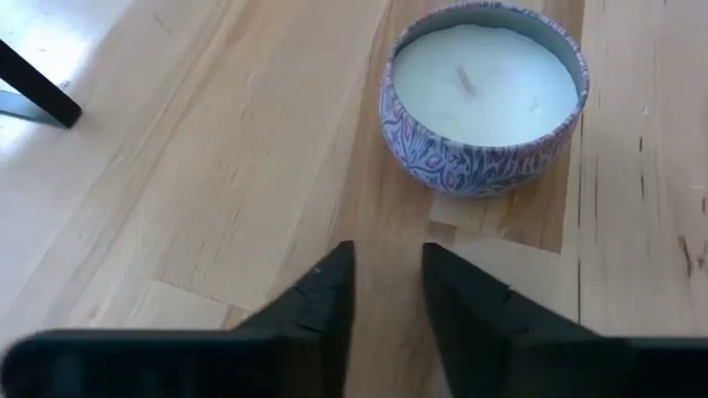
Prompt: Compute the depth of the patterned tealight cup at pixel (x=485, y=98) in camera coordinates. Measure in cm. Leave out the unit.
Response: 11.6

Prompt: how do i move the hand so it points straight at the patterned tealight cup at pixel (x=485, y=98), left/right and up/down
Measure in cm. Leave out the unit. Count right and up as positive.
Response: (3.2, 4.7)

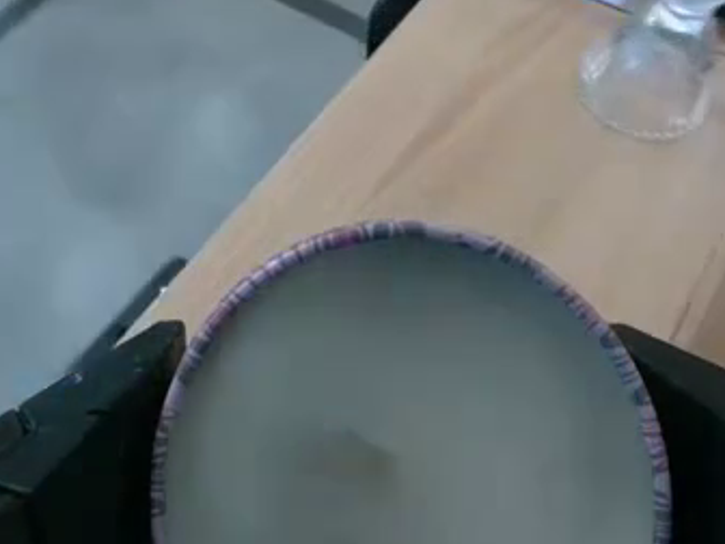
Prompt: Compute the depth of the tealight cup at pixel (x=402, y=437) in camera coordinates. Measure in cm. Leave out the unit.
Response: 8.3

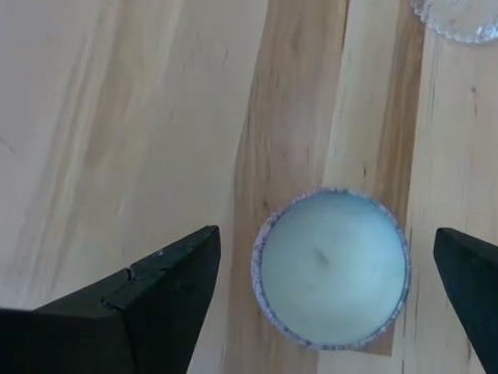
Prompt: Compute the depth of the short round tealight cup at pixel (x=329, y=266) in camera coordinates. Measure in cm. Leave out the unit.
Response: 13.3

